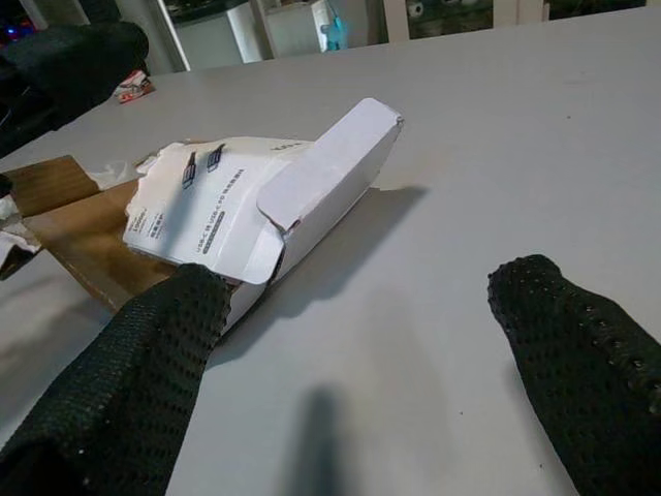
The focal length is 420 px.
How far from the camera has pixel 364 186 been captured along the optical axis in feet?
0.71

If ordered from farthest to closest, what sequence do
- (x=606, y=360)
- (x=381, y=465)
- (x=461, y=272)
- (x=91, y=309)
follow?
(x=91, y=309), (x=461, y=272), (x=381, y=465), (x=606, y=360)

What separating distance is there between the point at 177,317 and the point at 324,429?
8.1cm

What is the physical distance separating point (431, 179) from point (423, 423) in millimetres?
153

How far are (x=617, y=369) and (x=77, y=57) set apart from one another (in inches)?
6.90

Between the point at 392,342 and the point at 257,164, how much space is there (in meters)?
0.11

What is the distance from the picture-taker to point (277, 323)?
181mm

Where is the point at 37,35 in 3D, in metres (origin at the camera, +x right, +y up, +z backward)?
(-0.101, 0.071, -0.141)

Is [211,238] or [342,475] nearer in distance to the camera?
[342,475]

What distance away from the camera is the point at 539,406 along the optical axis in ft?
0.26

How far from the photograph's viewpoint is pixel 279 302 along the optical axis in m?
0.19

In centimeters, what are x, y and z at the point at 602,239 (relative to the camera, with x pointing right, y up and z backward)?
(11.4, 0.1, -17.2)

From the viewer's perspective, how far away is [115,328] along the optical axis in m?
0.07

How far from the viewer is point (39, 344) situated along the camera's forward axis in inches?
8.40

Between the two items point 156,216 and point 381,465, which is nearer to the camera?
point 381,465

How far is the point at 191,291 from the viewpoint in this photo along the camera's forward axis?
3.26 inches

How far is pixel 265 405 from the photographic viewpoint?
0.15 m

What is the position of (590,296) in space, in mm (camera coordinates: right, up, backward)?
(47, -10, -74)

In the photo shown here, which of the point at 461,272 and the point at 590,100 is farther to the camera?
the point at 590,100

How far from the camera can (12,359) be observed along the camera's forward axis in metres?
0.21

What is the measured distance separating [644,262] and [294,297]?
143mm

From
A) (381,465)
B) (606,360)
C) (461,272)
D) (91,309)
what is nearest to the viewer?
(606,360)

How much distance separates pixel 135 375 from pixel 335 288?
0.13m
